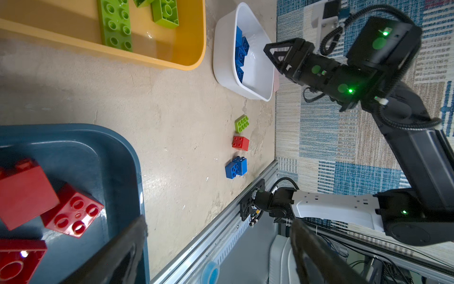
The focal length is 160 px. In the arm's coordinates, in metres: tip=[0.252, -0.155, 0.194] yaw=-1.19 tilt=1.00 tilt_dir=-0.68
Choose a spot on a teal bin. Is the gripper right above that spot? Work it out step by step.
Teal bin: pixel (98, 157)
Spot straight below the gripper: (119, 183)
Offset right in the image ≈ -0.010 m
Offset up in the image ≈ 0.026 m
Image right, in the arm's axes = (cos(yaw), sin(yaw)) = (cos(-1.19), sin(-1.19)) = (0.372, -0.928)
Image up, in the arm's axes = (-sin(yaw), cos(yaw)) = (0.928, 0.372)
Move = offset right × image right + offset up × image up = -0.010 × (0.372, -0.928) + 0.026 × (0.928, 0.372) = (0.020, 0.019) m
New position = tip + move = (0.252, -0.155) + (0.020, 0.019) = (0.272, -0.136) m
Length of the move = √(0.020² + 0.019²) = 0.028 m
Lined up (within 0.02 m)? 0.028 ≥ 0.02, so no
